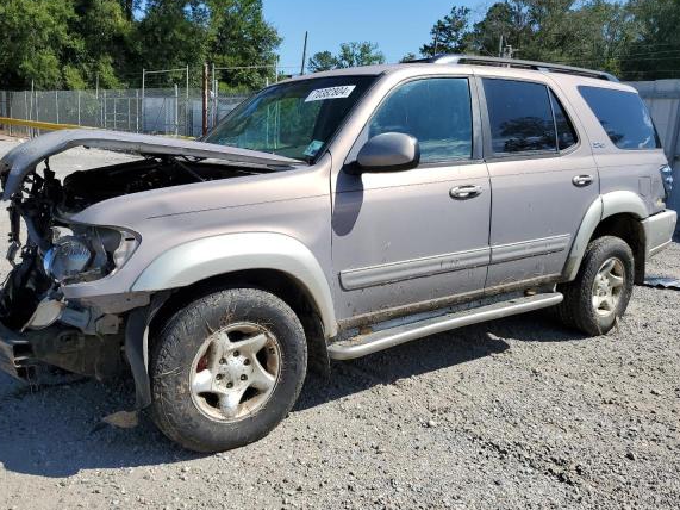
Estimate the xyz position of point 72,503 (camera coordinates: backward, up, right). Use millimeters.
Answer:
(-2901, -1079, -1165)

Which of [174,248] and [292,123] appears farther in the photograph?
[292,123]

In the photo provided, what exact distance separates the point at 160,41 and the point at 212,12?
15.3 feet

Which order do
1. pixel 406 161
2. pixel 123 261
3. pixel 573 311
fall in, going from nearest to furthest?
pixel 123 261
pixel 406 161
pixel 573 311

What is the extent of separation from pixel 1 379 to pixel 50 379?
0.34 metres

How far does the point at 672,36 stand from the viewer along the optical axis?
54.0 metres

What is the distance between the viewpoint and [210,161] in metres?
3.72

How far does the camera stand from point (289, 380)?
3.47m

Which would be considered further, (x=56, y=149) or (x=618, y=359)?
(x=618, y=359)

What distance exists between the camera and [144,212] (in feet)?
9.84

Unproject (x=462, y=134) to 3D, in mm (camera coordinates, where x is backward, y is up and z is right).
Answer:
(-4190, 758, 768)

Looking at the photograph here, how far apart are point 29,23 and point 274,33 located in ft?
72.6

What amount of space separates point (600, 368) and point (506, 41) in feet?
193

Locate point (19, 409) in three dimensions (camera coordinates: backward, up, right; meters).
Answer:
(-3.74, -0.87, -1.80)

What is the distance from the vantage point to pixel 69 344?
3.09 meters

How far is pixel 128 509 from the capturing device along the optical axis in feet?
9.44

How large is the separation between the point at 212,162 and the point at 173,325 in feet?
3.44

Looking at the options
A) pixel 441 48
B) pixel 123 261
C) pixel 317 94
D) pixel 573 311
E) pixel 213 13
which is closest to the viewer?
pixel 123 261

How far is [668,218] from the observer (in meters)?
5.66

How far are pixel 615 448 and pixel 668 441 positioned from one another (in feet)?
1.15

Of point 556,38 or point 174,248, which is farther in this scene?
point 556,38

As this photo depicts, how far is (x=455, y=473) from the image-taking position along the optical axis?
3.24 metres

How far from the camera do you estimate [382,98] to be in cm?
385
